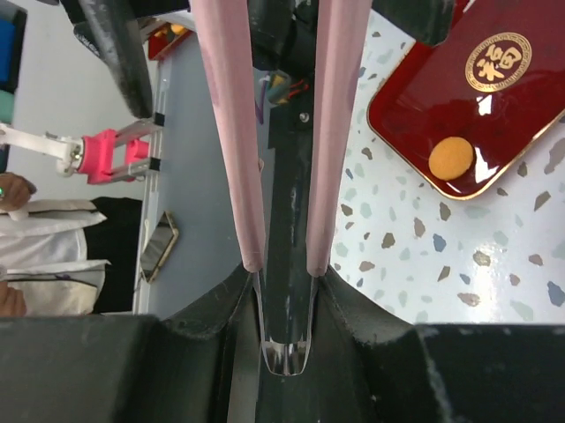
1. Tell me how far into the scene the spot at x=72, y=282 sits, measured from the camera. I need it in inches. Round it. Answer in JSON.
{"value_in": 35}
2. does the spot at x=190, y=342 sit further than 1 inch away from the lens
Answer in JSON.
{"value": true}
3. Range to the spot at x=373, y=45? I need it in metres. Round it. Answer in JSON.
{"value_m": 0.43}
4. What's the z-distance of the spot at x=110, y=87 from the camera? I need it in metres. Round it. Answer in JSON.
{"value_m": 1.89}
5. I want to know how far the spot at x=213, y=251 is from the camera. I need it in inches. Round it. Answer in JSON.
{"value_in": 24}
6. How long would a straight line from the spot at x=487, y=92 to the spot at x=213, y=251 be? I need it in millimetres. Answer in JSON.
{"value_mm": 473}
